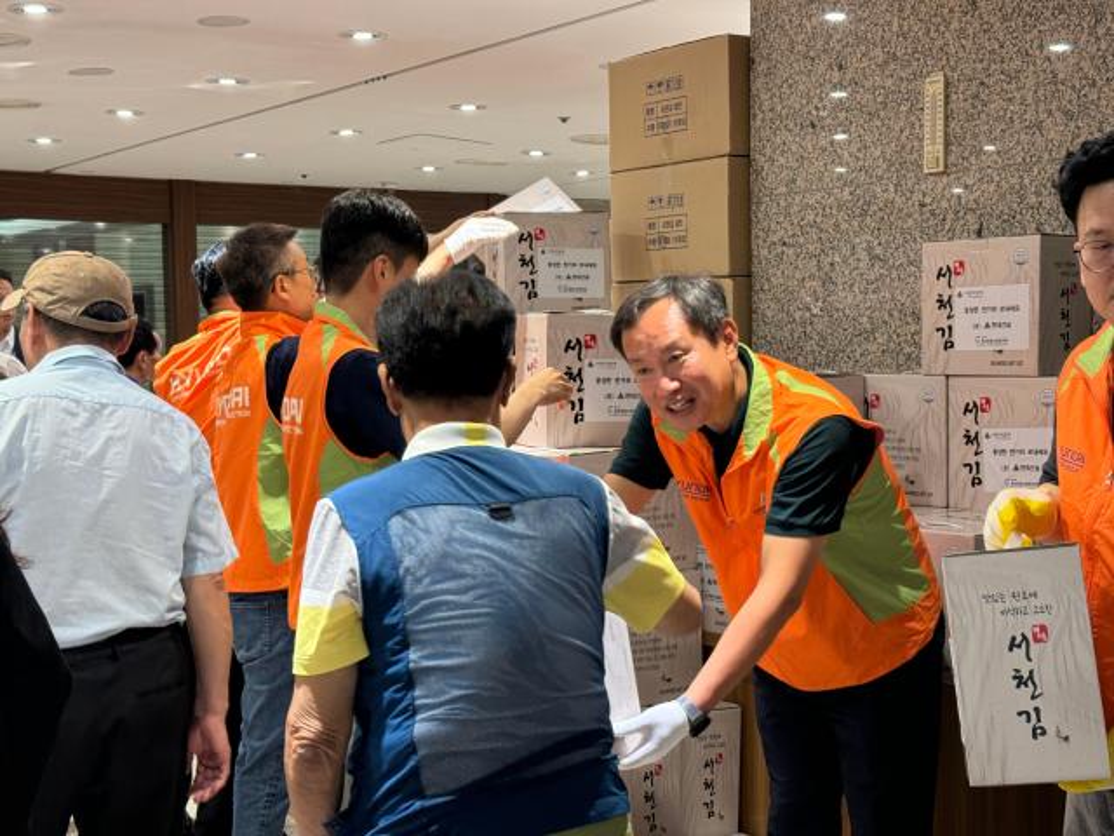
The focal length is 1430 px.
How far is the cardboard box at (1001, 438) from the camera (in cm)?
314.8
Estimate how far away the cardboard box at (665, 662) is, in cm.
362.5
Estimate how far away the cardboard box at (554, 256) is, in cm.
366.6
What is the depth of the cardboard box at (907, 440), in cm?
331.2
